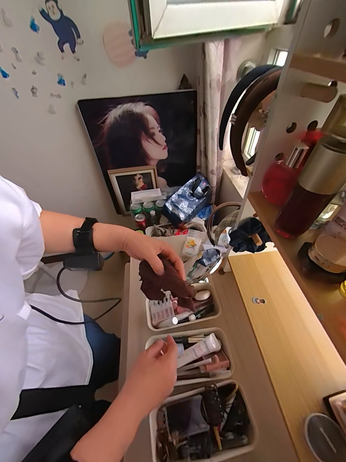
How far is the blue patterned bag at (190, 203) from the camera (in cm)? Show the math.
Opposite edges: (168, 219), (208, 183)
True size ≈ 28.1 cm
Size in pixels = sqrt((208 - 168)^2 + (219 - 183)^2) = 54 px
Focal length ≈ 180 px
Distance = focal length * true size / size in pixels = 180 * 28.1 / 54 = 93.7 cm
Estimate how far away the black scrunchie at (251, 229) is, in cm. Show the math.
Opposite edges: (229, 240), (271, 240)
True size ≈ 10.0 cm
Size in pixels = 271 - 229 = 42 px
Distance = focal length * true size / size in pixels = 180 * 10.0 / 42 = 42.9 cm
